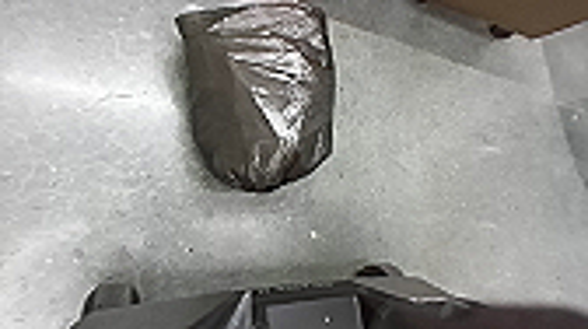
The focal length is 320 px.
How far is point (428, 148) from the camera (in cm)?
103.5
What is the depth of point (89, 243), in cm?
58.3
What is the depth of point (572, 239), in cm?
141.4
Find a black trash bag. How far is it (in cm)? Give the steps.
Pixel: (260, 57)
Opposite edges: (193, 107), (335, 85)
Apparent size = √((335 − 193)² + (107 − 85)²) = 144 px
True size ≈ 26.9 cm
Depth = focal length × true size / apparent size = 320 × 26.9 / 144 = 59.8 cm
